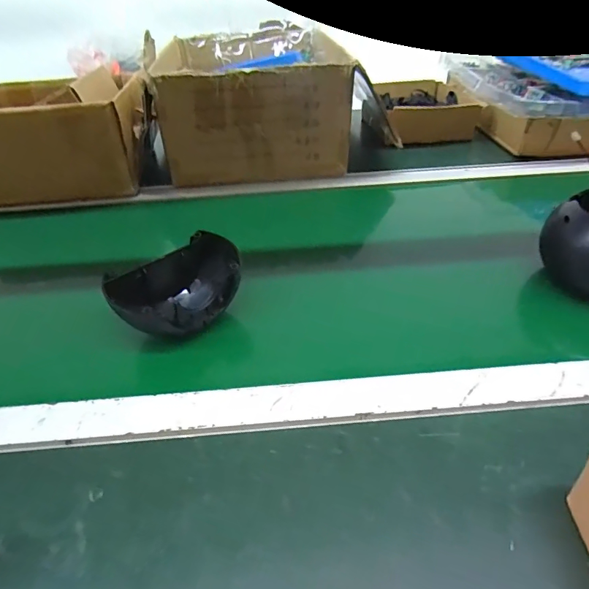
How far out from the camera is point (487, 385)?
1.274ft

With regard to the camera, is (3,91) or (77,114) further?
(3,91)

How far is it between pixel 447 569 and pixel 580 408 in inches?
7.03

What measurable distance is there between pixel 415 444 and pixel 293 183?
0.527 meters

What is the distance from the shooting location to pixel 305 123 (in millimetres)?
694

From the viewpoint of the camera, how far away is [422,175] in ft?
2.484

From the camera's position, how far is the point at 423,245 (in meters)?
0.576

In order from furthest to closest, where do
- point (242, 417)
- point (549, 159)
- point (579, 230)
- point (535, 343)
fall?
point (549, 159), point (535, 343), point (579, 230), point (242, 417)

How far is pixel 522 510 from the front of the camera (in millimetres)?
305

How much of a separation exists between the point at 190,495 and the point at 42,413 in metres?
0.160

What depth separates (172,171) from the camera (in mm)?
729

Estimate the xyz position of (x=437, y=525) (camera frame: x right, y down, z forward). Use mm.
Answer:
(97, 157, 304)

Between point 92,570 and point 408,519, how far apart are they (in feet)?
0.686

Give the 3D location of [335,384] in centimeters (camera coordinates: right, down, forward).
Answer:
(3.7, 8.0, 39.9)

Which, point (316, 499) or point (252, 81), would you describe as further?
point (252, 81)

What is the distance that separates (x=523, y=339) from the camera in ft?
1.840

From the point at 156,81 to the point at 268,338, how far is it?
40.7 centimetres

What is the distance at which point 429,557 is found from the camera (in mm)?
290

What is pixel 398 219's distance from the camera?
2.830ft

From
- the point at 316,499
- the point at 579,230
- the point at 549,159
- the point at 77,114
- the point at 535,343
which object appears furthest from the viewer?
the point at 549,159

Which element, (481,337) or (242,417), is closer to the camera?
(242,417)

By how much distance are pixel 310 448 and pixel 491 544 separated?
13.7 cm

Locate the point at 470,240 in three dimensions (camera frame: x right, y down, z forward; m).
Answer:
(0.222, -0.069, 0.564)
